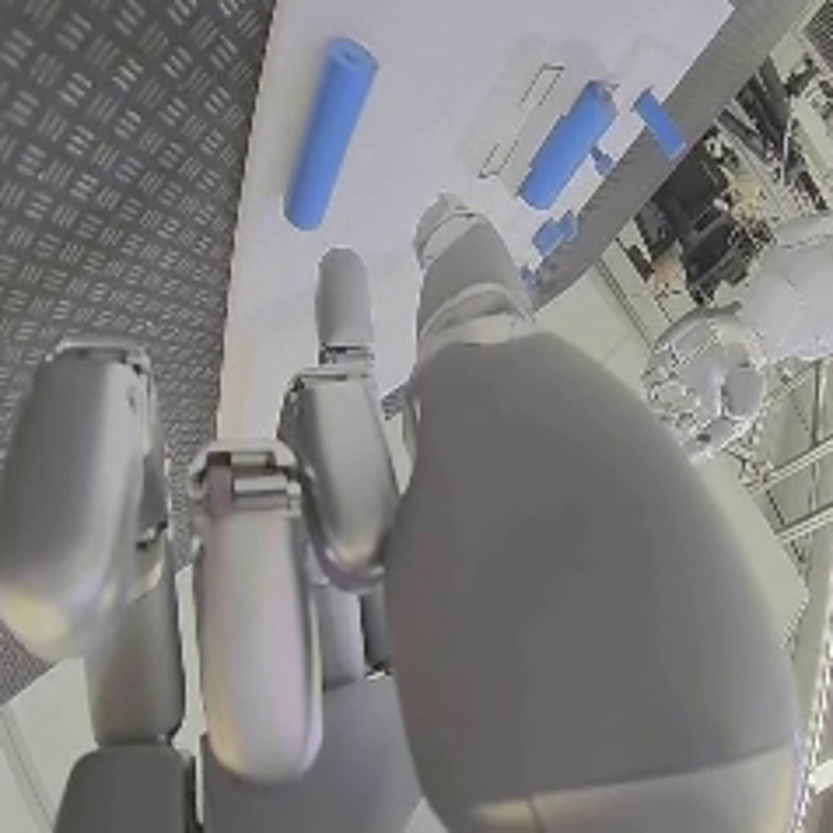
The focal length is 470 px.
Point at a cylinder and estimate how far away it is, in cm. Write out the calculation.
Location: (334, 131)
Endpoints: (303, 230), (355, 45)
Size in pixels = √((355 - 303)² + (230 - 45)²) = 192 px
Real size ≈ 5.7 cm
Distance = focal length × real size / size in pixels = 470 × 5.7 / 192 = 14.0 cm
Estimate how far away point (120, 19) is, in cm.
8.0
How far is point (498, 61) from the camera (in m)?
0.183
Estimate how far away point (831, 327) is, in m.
0.328
